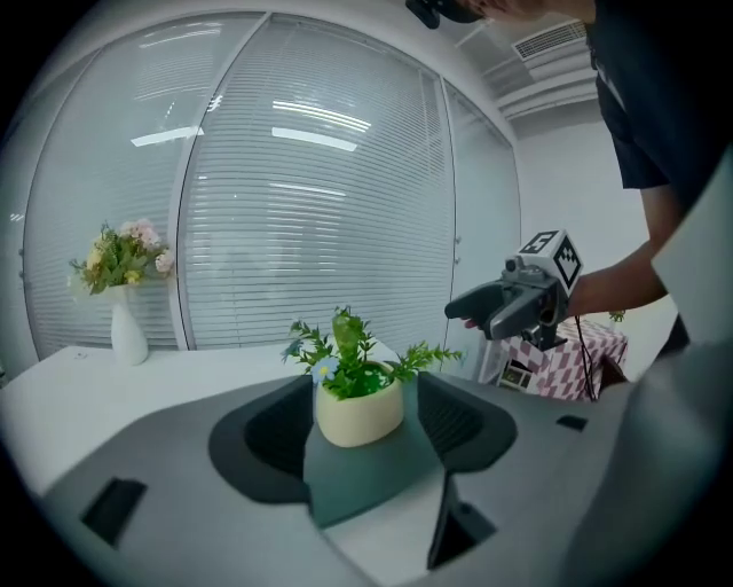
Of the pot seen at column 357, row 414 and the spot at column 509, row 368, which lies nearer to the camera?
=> The pot seen at column 357, row 414.
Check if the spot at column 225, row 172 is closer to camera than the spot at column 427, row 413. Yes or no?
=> No.
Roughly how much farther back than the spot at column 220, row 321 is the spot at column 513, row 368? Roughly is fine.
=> About 925 millimetres.
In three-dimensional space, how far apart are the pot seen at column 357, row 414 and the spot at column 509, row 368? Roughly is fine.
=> About 1946 millimetres.
